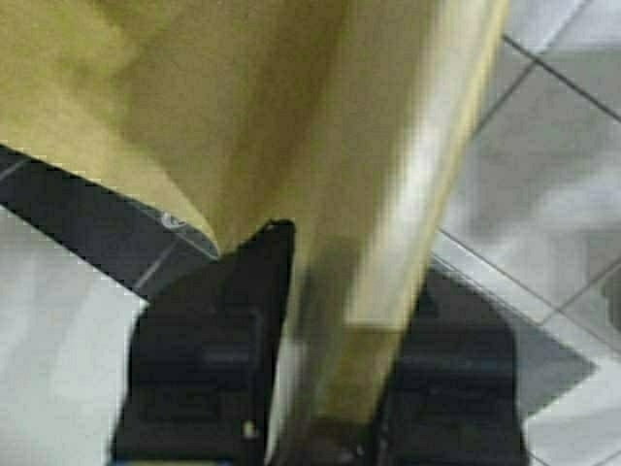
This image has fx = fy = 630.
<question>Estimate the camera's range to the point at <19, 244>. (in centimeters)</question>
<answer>91.2</answer>
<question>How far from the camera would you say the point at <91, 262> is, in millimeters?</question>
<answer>976</answer>
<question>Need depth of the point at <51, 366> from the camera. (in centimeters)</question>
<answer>83.0</answer>
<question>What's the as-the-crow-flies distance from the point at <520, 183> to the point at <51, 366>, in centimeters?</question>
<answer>68.7</answer>
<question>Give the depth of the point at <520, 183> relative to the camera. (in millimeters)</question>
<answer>898</answer>
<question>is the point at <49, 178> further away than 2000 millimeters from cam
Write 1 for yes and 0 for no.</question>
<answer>0</answer>
